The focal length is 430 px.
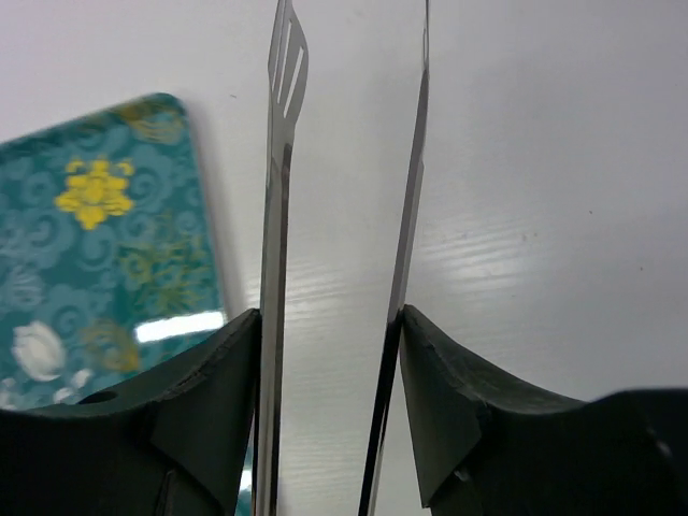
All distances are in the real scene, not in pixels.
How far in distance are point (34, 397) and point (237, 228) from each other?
0.630 ft

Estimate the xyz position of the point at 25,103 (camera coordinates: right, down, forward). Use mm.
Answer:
(-244, -120, 320)

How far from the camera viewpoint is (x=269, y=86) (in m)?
0.286

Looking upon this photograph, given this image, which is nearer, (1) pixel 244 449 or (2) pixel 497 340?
(1) pixel 244 449

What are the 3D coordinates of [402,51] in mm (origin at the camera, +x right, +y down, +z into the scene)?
(36, -135, 271)

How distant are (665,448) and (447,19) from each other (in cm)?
29.3

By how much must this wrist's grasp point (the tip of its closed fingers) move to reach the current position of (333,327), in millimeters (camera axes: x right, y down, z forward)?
(-2, 23, 119)

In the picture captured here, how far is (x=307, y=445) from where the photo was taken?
0.266m

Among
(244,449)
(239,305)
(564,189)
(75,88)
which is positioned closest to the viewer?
(244,449)

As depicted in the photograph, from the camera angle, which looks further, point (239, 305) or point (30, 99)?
point (30, 99)

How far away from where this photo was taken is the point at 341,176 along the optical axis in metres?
0.273

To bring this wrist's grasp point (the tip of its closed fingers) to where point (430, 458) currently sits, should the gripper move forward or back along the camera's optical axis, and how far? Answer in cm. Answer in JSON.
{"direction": "back", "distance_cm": 6.1}

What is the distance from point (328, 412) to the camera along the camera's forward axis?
0.265 metres

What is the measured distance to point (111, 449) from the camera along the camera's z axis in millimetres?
51

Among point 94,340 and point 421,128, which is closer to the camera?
point 421,128

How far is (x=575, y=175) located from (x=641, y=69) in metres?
0.073

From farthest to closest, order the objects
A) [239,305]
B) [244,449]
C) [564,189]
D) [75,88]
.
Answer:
[75,88], [239,305], [564,189], [244,449]

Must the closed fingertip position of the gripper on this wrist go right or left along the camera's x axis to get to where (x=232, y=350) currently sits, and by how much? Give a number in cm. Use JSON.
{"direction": "left", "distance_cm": 2.2}

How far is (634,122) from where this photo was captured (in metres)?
0.245

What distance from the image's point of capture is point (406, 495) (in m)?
0.254

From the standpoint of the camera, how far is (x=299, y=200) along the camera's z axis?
277mm

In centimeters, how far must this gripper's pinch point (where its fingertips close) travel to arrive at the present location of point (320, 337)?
12.4

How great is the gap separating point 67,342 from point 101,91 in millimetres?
183

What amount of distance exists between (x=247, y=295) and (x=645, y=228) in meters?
0.243

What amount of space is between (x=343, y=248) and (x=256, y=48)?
15.1 centimetres

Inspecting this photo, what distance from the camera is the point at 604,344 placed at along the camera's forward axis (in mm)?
240

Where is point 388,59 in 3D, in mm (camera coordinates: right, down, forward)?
(28, -130, 272)
